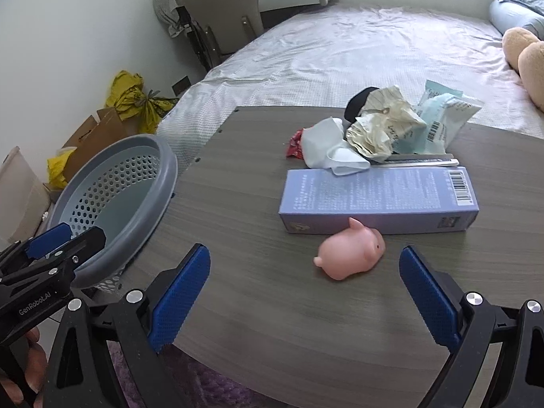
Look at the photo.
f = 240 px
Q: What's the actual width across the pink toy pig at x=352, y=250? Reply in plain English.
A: Close to 4.3 cm.
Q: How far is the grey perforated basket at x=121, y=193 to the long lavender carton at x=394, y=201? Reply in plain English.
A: Roughly 46.9 cm in a straight line.
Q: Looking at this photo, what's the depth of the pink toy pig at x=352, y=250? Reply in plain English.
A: About 15.3 cm.
